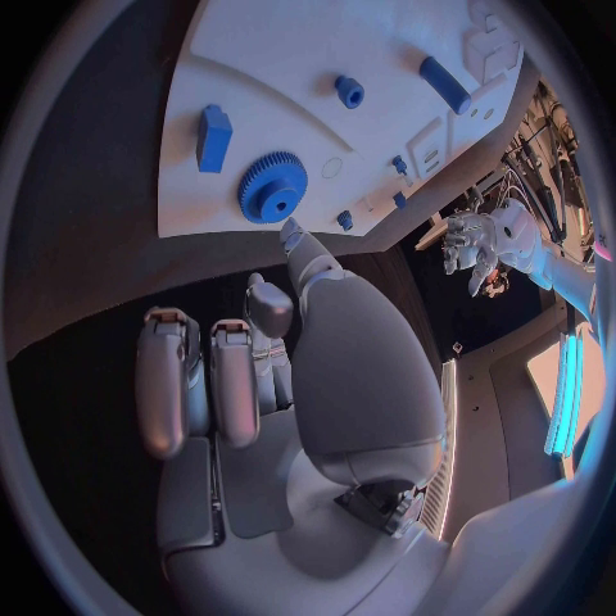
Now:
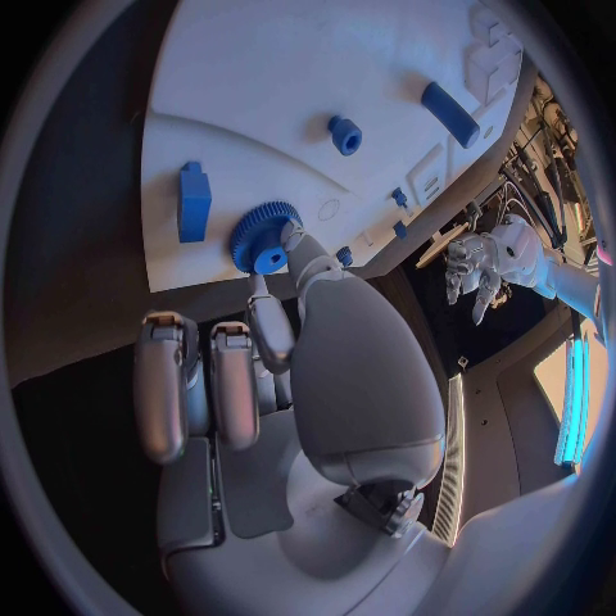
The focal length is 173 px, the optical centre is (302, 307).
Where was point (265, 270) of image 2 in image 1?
[270, 218]
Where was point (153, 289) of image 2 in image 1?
[161, 234]
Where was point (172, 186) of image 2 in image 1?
[193, 126]
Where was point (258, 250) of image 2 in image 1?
[265, 197]
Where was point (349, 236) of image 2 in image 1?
[350, 199]
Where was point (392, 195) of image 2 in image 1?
[392, 162]
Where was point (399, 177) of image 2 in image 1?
[400, 145]
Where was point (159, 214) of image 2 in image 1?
[177, 153]
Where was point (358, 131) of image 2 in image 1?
[361, 88]
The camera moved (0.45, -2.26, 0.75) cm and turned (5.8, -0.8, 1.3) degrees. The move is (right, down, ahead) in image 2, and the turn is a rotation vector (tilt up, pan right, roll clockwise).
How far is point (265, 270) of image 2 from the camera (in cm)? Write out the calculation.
In image 1: (270, 218)
Lens distortion: too large to triangulate
Estimated depth: about 13.3 cm
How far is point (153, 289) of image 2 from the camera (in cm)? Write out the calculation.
In image 1: (161, 234)
Lens distortion: too large to triangulate
Estimated depth: about 11.1 cm
